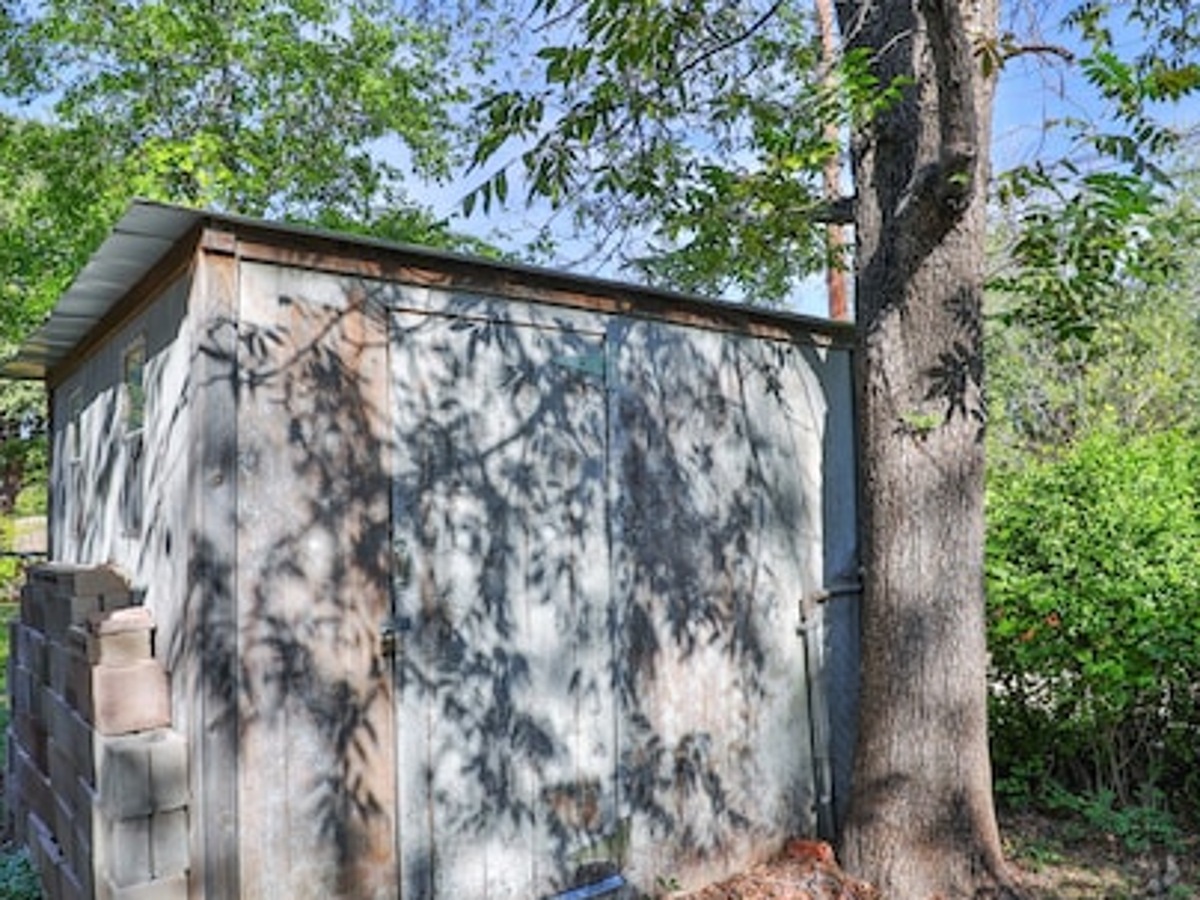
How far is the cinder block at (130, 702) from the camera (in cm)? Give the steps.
Endpoints: (89, 697), (169, 697)
Actual size ~ 24.0 cm
Size in pixels = 169 - 89 = 80 px
Focal length ~ 900 px
Distance = focal length * actual size / size in pixels = 900 * 24.0 / 80 = 270.0 cm
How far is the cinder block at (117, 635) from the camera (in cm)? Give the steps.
Endpoints: (70, 635), (154, 635)
Actual size ~ 26.1 cm
Size in pixels = 154 - 70 = 84 px
Distance = focal length * actual size / size in pixels = 900 * 26.1 / 84 = 279.6 cm
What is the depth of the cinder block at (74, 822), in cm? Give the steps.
Endpoints: (75, 790), (79, 864)
Actual size ~ 25.9 cm
Size in pixels = sqrt((79 - 75)**2 + (864 - 790)**2) = 74 px
Distance = focal length * actual size / size in pixels = 900 * 25.9 / 74 = 315.0 cm
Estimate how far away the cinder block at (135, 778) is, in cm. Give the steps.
Endpoints: (95, 773), (187, 773)
Actual size ~ 26.5 cm
Size in pixels = 187 - 95 = 92 px
Distance = focal length * actual size / size in pixels = 900 * 26.5 / 92 = 259.2 cm
